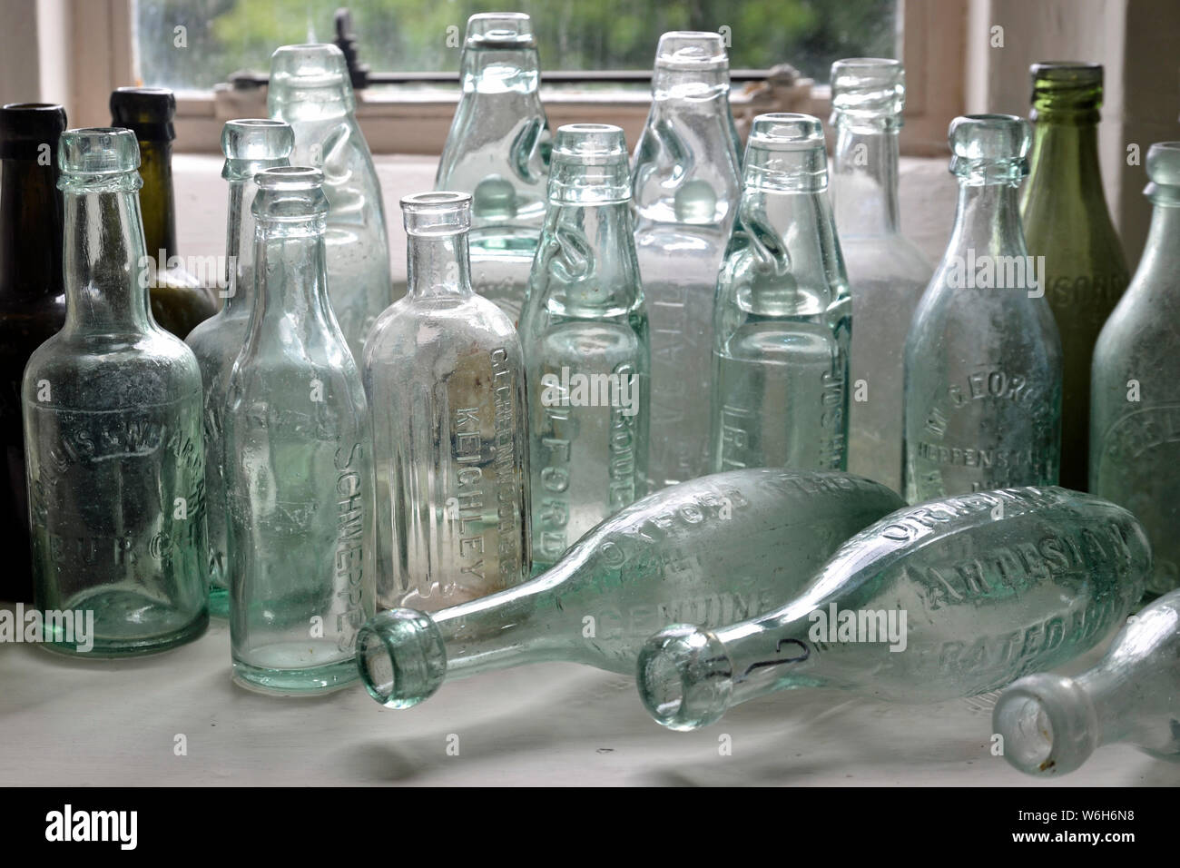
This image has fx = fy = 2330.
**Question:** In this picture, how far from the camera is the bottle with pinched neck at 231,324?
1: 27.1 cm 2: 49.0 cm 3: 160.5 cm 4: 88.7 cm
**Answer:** 4

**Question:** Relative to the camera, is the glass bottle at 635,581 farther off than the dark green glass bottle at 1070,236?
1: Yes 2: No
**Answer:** 2

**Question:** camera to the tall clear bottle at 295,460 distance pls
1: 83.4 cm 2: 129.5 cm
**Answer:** 1

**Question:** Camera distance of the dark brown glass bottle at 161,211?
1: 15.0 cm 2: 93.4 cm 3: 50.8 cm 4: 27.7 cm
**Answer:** 2

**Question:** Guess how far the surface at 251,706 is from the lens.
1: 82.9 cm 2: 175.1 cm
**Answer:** 1

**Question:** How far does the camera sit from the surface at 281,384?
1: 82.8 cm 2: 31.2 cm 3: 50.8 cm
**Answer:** 1

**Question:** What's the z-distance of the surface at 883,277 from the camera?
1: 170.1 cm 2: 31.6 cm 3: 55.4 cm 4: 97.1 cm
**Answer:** 4

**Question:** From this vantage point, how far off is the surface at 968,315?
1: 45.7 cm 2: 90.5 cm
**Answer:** 2

